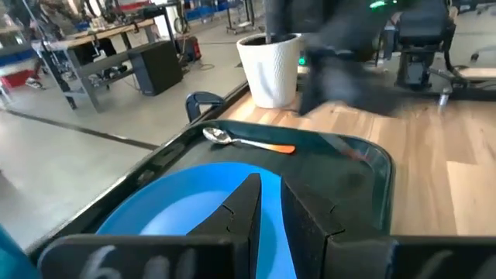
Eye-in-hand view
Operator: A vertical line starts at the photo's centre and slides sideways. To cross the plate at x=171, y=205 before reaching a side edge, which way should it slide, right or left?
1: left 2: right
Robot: 1
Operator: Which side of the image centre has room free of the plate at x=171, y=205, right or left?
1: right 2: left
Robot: 1
